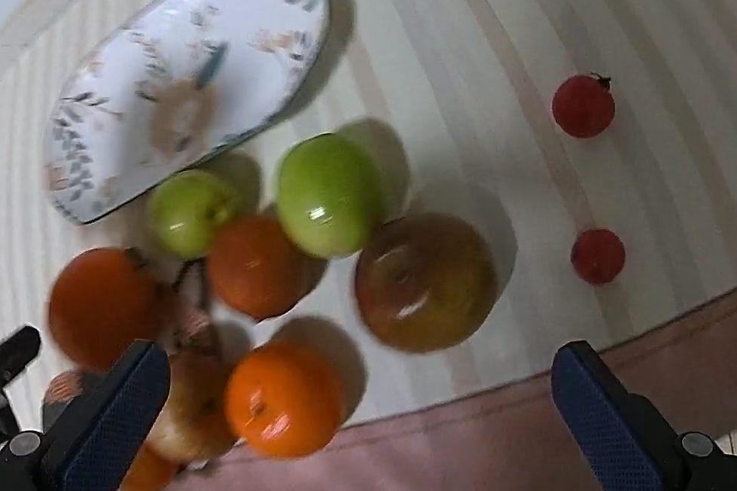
100 mm wide hole, the brownish apple at <424, 282> pass or not
(A) No (B) Yes
(B)
Which is closer to where the photo was taken from, the brownish apple at <424, 282> or the oval patterned plate at <196, 75>?
(A) the brownish apple (B) the oval patterned plate
(A)
how far the pear at <193, 408> from the oval patterned plate at <196, 75>
(A) 224 mm (B) 147 mm
(A)
